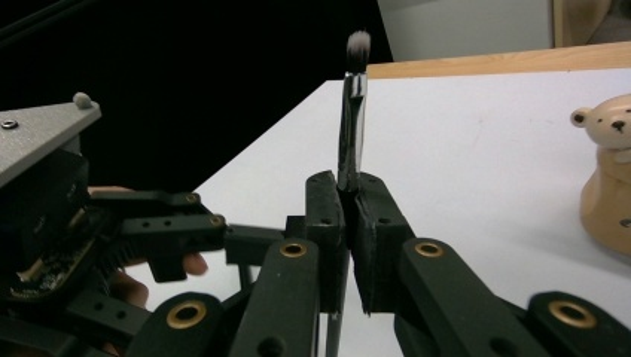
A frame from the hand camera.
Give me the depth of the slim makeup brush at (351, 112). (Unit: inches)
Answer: 3.5 in.
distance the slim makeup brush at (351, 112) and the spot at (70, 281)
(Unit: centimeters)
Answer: 13.0 cm.
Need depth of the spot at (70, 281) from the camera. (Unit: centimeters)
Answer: 12.9 cm.
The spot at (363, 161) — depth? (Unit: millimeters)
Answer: 384 mm.
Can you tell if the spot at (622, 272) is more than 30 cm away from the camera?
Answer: Nope.
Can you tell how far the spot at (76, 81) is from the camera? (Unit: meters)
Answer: 1.005 m.
